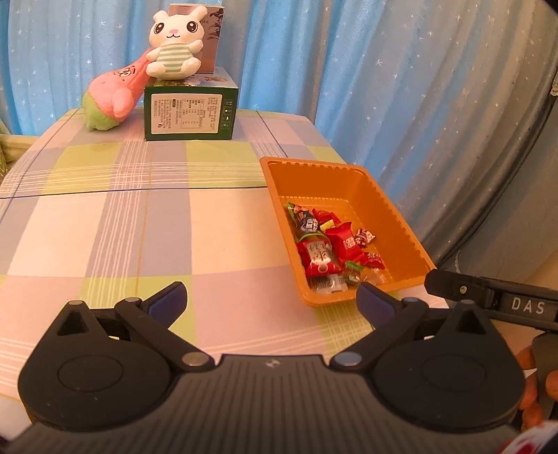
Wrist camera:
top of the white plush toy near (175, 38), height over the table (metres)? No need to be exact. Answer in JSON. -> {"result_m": 0.26}
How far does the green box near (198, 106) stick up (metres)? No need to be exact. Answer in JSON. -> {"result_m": 0.13}
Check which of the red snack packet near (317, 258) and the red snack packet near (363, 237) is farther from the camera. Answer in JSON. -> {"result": "red snack packet near (363, 237)"}
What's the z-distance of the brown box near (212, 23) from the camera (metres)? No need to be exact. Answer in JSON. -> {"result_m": 0.48}
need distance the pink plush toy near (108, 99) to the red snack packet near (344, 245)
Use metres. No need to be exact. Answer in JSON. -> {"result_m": 0.58}
